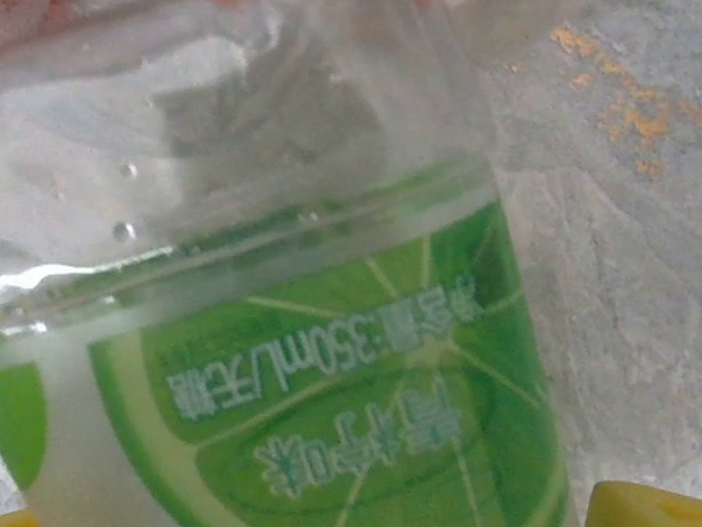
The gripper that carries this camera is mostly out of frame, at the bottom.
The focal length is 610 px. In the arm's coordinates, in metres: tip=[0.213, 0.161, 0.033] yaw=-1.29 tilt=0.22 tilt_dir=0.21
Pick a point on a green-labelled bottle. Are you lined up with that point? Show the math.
Green-labelled bottle: pixel (319, 426)
Spot straight below the gripper: (355, 447)
Gap right in the image ≈ -0.003 m
Gap up in the image ≈ 0.031 m
Image right, in the arm's axes = (cos(yaw), sin(yaw)) = (cos(-1.29), sin(-1.29)) = (0.277, -0.961)
Image up, in the arm's axes = (-sin(yaw), cos(yaw)) = (0.961, 0.277)
Move = gap right * image right + gap up * image up = -0.003 * (0.277, -0.961) + 0.031 * (0.961, 0.277) = (0.029, 0.011) m
New position = tip + move = (0.213, 0.161) + (0.029, 0.011) = (0.242, 0.172) m
Length of the move = sqrt(0.029^2 + 0.011^2) = 0.031 m
Lined up (within 0.02 m)? 0.031 >= 0.02, so no
